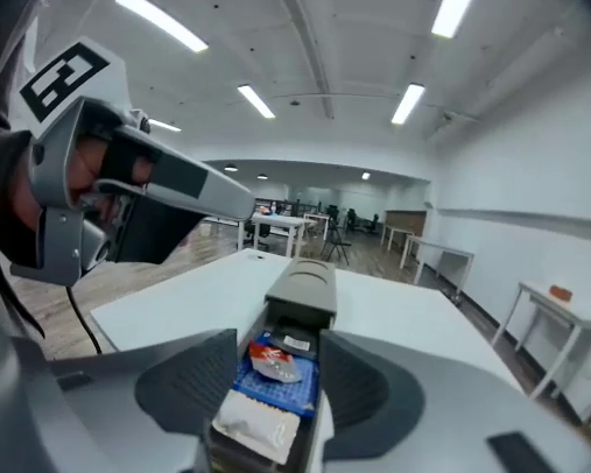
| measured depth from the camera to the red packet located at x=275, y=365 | 17 cm |
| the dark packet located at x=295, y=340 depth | 22 cm |
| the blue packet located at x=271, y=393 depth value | 14 cm |
